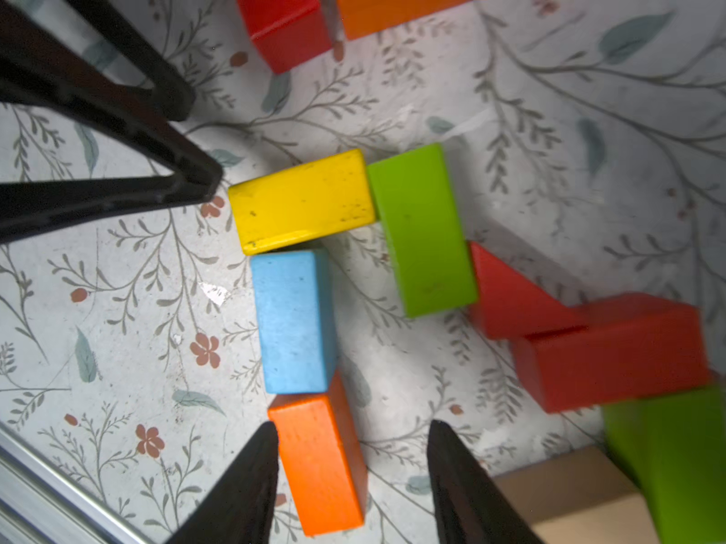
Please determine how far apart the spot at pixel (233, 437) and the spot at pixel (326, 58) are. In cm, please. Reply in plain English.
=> It comes to 19.0 cm.
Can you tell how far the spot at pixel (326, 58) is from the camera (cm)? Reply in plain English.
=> Close to 14.4 cm.
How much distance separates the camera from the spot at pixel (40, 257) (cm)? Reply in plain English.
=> I'd estimate 16.6 cm.
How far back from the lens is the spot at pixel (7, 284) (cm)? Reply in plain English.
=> It's roughly 16.9 cm from the lens.
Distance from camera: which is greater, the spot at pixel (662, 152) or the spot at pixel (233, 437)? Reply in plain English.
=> That's the spot at pixel (233, 437).
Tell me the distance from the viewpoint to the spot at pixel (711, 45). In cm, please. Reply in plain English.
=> About 13.1 cm.
